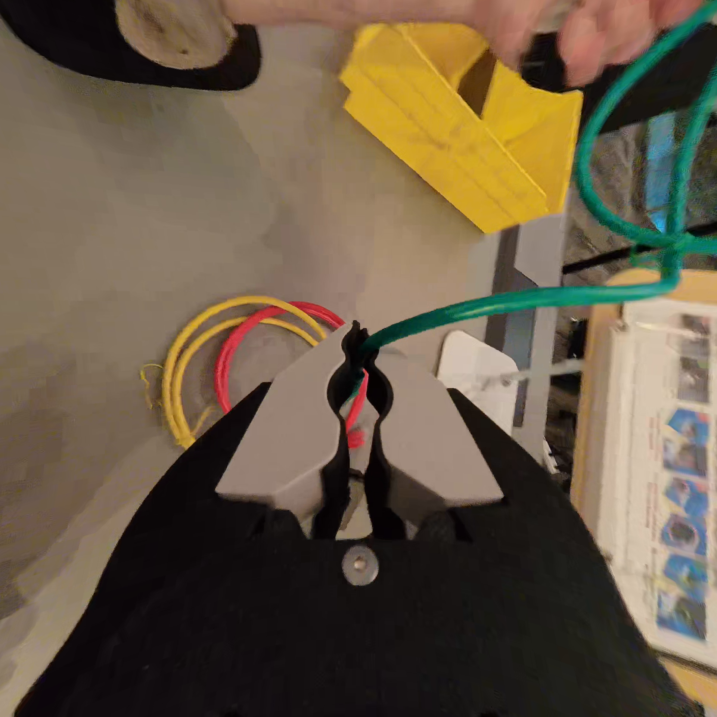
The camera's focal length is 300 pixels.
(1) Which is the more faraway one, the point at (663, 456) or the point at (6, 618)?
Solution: the point at (663, 456)
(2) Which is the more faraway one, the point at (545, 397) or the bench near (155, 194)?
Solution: the point at (545, 397)
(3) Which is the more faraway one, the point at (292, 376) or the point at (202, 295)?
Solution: the point at (202, 295)
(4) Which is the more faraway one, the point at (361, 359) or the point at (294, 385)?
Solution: the point at (361, 359)
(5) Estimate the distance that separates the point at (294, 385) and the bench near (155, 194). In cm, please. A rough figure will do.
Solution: approx. 26 cm
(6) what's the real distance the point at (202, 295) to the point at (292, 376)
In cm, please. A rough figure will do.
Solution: approx. 21 cm
